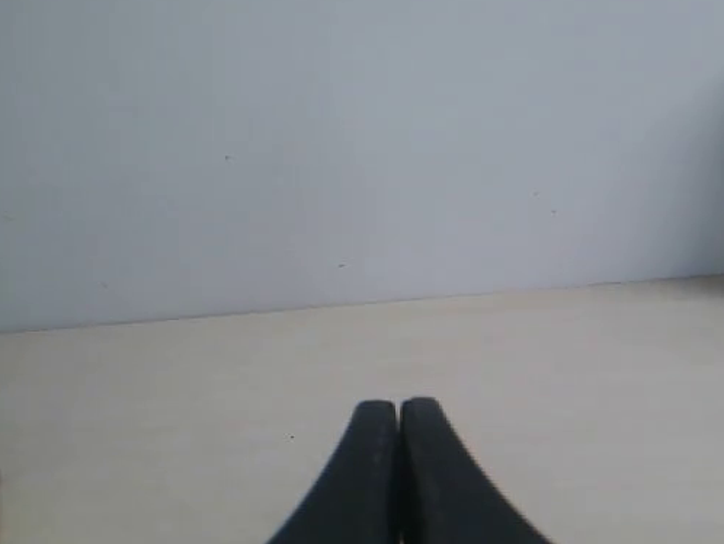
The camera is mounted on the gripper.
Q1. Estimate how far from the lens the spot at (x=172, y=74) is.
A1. 64.9 centimeters, roughly.

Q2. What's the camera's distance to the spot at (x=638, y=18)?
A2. Approximately 58.6 centimeters.

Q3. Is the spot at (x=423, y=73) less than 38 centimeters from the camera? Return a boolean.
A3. False

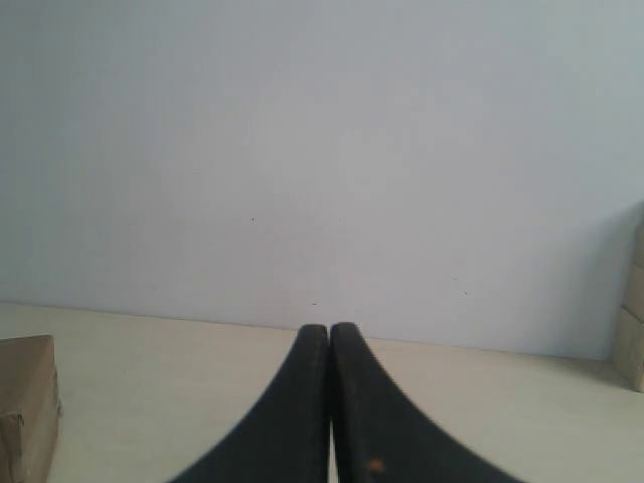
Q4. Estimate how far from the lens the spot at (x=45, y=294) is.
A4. 78.4 centimeters, roughly.

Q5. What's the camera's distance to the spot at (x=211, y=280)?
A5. Approximately 73.3 centimeters.

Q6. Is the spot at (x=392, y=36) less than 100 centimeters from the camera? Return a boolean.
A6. True

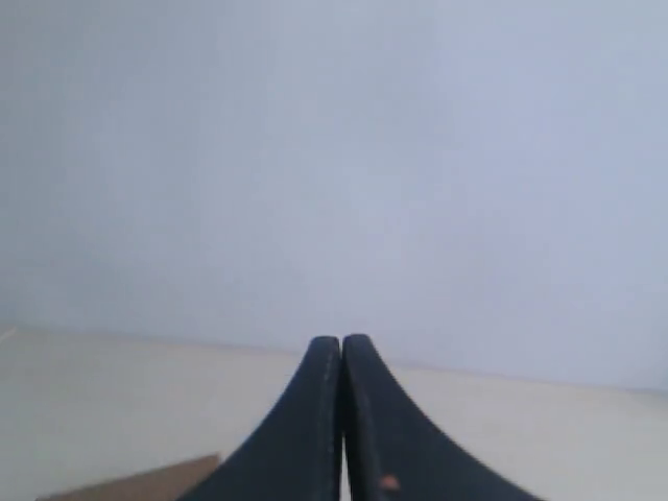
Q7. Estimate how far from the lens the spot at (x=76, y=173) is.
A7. 81.2 centimeters, roughly.

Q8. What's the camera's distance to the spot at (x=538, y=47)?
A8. Approximately 53.3 centimeters.

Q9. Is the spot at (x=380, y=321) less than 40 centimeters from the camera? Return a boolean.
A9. False

